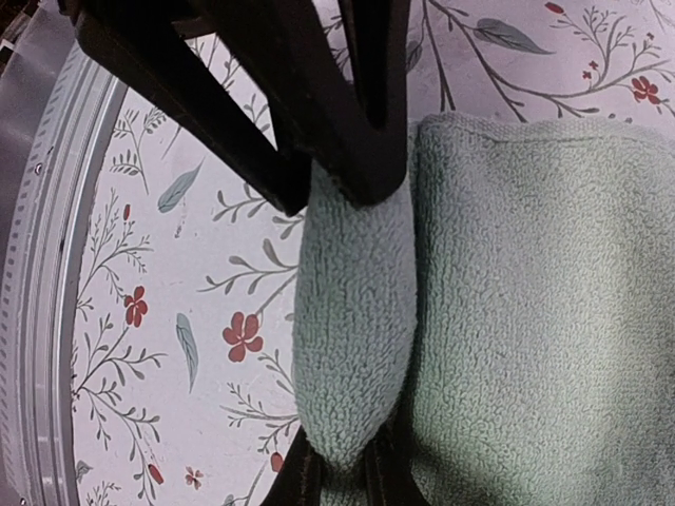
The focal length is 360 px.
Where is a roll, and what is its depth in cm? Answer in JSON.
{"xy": [353, 316], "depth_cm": 8.0}
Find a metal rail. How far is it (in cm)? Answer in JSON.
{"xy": [42, 316], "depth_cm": 17.9}
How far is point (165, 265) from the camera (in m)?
0.144
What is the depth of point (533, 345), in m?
0.085
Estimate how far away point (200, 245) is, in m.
0.138
